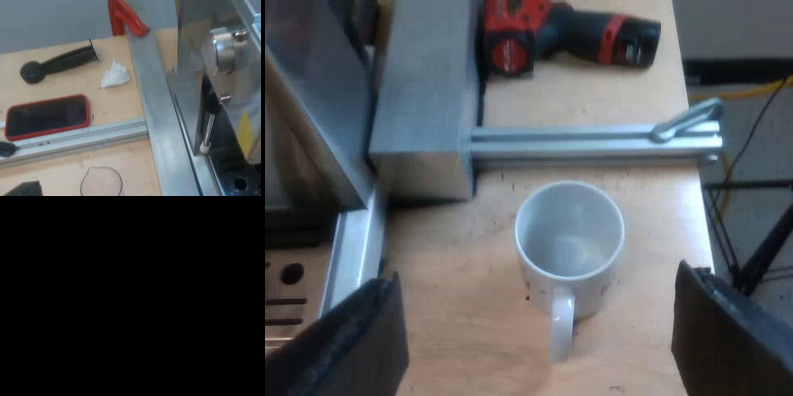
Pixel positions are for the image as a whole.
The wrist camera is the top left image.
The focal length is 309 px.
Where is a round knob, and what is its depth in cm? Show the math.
Location: (225, 52)
Edge pixels: (217, 29), (219, 73)
Apparent size = √((219 − 217)² + (73 − 29)²) = 44 px
True size ≈ 3.5 cm
Distance = focal length × true size / apparent size = 309 × 3.5 / 44 = 24.6 cm
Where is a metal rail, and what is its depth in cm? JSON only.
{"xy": [160, 126], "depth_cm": 50.0}
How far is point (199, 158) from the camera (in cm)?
45.9
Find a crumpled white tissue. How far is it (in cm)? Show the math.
Location: (115, 75)
Edge pixels: (110, 87), (124, 65)
Apparent size = √((124 − 110)² + (87 − 65)²) = 26 px
True size ≈ 5.1 cm
Distance = focal length × true size / apparent size = 309 × 5.1 / 26 = 60.6 cm
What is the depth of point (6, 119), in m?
0.569
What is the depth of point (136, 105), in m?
0.587
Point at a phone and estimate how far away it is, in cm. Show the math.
Location: (47, 116)
Edge pixels: (4, 125), (90, 109)
Apparent size = √((90 − 4)² + (125 − 109)²) = 87 px
True size ≈ 15.4 cm
Distance = focal length × true size / apparent size = 309 × 15.4 / 87 = 54.7 cm
